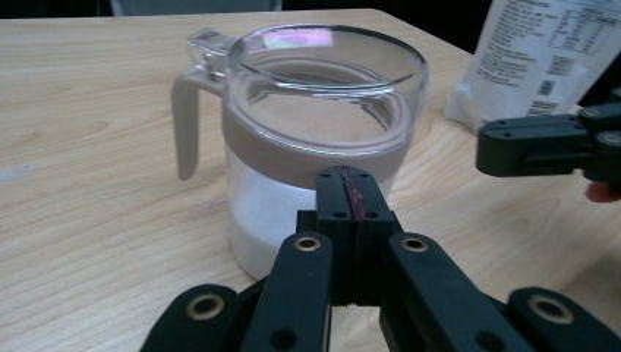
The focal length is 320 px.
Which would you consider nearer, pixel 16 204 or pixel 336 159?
pixel 336 159

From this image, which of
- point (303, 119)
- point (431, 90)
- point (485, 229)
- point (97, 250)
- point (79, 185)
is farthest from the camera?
point (431, 90)

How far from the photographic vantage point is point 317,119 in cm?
9.9

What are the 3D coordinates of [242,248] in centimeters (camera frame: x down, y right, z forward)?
(3.6, -3.5, 16.0)

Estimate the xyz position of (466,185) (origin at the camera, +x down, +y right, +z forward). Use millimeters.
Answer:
(7, 123, 251)

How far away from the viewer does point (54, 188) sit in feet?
0.626

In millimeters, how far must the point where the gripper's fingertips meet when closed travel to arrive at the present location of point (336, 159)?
18

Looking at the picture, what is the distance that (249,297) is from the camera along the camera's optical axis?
64mm

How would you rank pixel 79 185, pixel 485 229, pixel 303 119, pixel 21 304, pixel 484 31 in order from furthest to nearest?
pixel 484 31, pixel 485 229, pixel 79 185, pixel 21 304, pixel 303 119

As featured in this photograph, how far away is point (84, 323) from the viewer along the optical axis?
0.140 meters

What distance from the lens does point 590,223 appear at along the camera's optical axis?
0.784 ft

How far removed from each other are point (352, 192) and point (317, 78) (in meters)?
0.064

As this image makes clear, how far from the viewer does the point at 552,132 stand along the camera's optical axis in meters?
0.137

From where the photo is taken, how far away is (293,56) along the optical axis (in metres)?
0.131

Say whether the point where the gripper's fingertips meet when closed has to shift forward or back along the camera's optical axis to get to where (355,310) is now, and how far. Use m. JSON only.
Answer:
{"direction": "forward", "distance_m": 0.048}

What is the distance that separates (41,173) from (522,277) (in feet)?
0.998

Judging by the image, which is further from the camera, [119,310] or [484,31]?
[484,31]

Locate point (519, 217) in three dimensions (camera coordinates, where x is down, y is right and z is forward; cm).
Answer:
(3.0, 15.3, 23.2)

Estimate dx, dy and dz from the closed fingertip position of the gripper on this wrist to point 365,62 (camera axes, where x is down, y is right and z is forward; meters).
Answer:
(-0.055, 0.013, 0.020)

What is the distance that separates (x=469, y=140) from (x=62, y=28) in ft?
1.471

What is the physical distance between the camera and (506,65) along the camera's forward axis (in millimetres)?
268

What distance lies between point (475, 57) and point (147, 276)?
31.4cm

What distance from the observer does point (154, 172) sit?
0.212 meters

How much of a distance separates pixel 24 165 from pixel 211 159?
0.114 m

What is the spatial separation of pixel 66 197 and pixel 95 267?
5.8 centimetres

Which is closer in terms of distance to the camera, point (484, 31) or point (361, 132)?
point (361, 132)

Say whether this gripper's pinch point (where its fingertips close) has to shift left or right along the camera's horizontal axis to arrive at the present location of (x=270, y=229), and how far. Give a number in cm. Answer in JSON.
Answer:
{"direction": "left", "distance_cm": 2.6}
